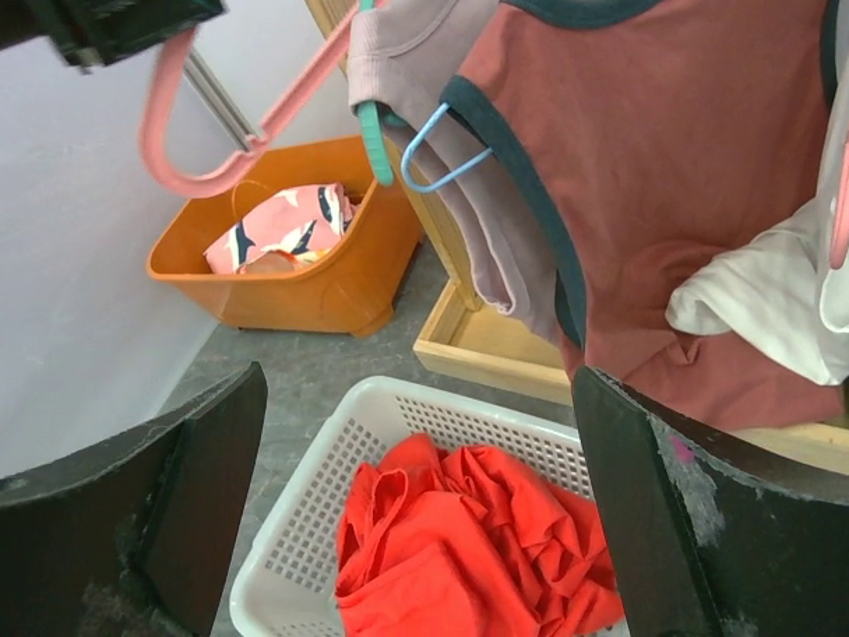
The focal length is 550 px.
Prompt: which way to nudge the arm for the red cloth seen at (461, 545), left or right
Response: Right, as far as I can tell.

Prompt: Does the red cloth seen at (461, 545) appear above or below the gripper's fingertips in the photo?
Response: In the photo, the red cloth seen at (461, 545) is below the gripper's fingertips.

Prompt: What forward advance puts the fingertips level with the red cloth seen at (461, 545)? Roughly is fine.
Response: 6 cm along the approach axis.

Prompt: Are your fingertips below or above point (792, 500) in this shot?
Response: The fingertips appear above point (792, 500) in the shot.

